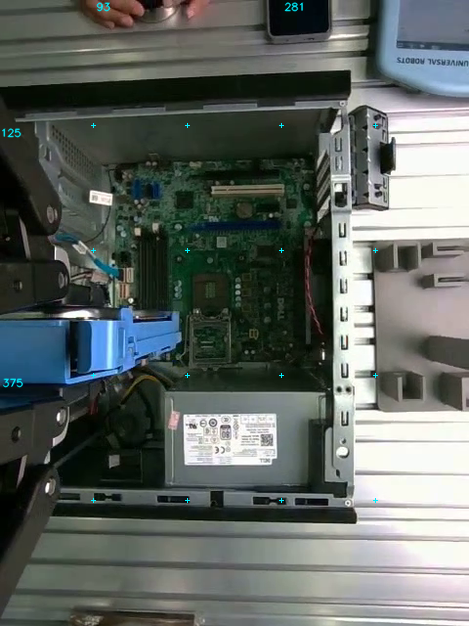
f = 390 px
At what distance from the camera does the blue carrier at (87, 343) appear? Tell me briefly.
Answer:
12.3 centimetres.
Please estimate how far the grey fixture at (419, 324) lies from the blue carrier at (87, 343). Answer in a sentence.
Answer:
My estimate is 43.5 centimetres.
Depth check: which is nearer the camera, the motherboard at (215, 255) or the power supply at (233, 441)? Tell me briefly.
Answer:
Looks like the power supply.
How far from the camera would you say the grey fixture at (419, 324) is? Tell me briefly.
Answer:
Roughly 46.1 centimetres from the viewpoint.
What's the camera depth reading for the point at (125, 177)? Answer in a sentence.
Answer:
It's roughly 47.0 centimetres from the lens.
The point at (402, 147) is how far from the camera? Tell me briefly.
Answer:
Close to 47.2 centimetres.
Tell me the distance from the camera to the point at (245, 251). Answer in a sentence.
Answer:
The camera is 46.3 centimetres from the point at (245, 251).
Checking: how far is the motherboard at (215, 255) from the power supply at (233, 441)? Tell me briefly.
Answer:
Approximately 22.8 centimetres.
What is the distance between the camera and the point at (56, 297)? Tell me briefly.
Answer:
10.6 centimetres, roughly.
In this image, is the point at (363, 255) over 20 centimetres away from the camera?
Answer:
Yep
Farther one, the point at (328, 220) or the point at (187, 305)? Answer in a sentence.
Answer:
The point at (187, 305) lies farther out.
